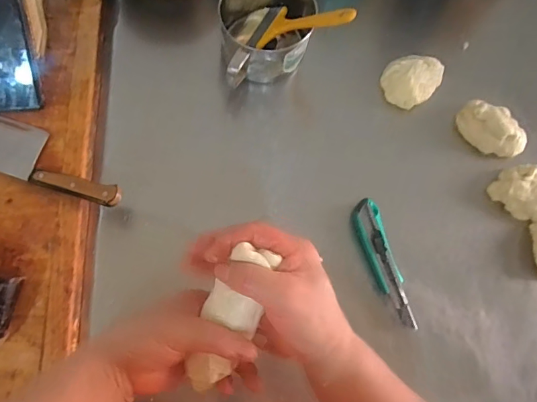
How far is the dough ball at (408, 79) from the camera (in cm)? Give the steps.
Edge pixels: (379, 80), (442, 80)
Real size across the line of sight ~ 9.3 cm
Size in the image = 442 - 379 = 63 px
Focal length ~ 420 px
Distance from the camera = focal length * real size / size in the image = 420 * 9.3 / 63 = 62.0 cm
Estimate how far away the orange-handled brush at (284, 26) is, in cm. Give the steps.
Edge pixels: (246, 43), (356, 11)
Real size across the line of sight ~ 15.9 cm
Size in the image = sqrt((356 - 246)**2 + (43 - 11)**2) = 115 px
Distance from the camera = focal length * real size / size in the image = 420 * 15.9 / 115 = 58.1 cm
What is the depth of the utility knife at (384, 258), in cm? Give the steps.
Edge pixels: (365, 198), (410, 329)
Real size across the line of sight ~ 18.4 cm
Size in the image = sqrt((410 - 365)**2 + (329 - 198)**2) = 139 px
Distance from the camera = focal length * real size / size in the image = 420 * 18.4 / 139 = 55.6 cm
